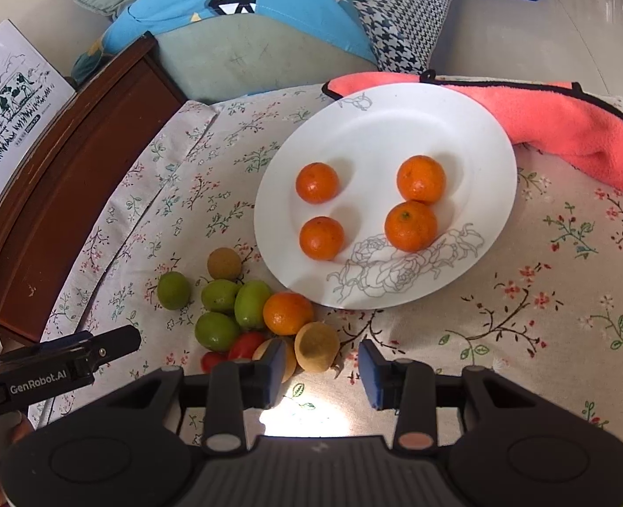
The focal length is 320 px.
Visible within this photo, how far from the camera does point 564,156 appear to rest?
18.8 cm

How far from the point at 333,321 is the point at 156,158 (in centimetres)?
36.8

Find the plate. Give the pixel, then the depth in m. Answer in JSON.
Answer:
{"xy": [477, 120], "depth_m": 0.208}

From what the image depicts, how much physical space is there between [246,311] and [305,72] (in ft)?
1.07

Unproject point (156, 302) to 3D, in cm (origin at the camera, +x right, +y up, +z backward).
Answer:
(-15.1, -4.6, -29.1)

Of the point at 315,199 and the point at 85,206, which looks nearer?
the point at 315,199

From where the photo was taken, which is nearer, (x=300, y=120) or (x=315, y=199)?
(x=315, y=199)

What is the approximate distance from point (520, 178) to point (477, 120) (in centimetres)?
5.4

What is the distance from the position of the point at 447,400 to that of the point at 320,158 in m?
0.24

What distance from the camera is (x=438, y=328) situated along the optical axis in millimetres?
175

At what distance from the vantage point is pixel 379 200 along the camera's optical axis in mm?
233

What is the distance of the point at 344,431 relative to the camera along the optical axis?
6.60 inches

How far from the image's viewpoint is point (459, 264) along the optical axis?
0.17 m

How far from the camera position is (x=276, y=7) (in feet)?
0.98

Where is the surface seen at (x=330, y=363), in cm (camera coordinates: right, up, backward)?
(1.1, -6.4, -18.1)

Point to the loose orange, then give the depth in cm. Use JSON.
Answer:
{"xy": [287, 314], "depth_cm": 19.3}

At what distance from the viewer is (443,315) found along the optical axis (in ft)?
0.58

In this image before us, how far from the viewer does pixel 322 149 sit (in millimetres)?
282

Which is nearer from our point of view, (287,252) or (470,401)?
(470,401)
